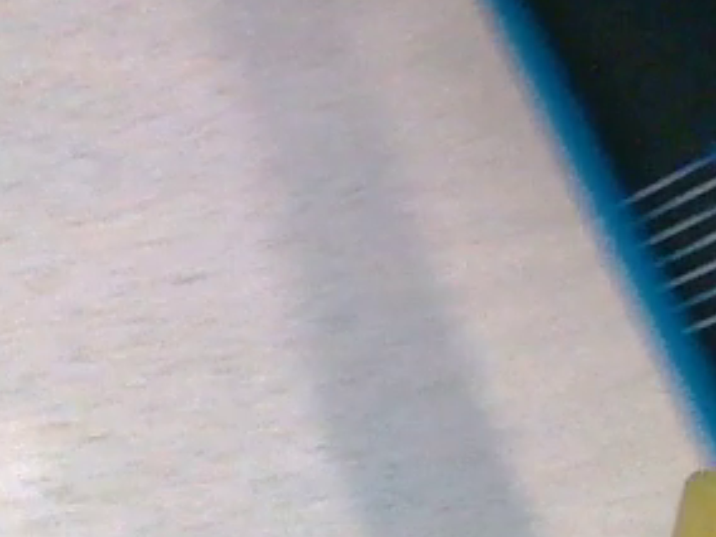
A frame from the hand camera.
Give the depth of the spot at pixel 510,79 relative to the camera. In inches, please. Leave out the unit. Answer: 30.4
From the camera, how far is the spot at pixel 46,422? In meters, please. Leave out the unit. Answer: 0.372
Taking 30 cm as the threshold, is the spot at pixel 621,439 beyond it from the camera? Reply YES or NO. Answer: YES
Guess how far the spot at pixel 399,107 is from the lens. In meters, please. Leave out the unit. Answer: 0.643
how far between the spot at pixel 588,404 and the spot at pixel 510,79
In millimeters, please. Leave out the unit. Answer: 269
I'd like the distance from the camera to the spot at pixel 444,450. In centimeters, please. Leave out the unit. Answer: 52.6
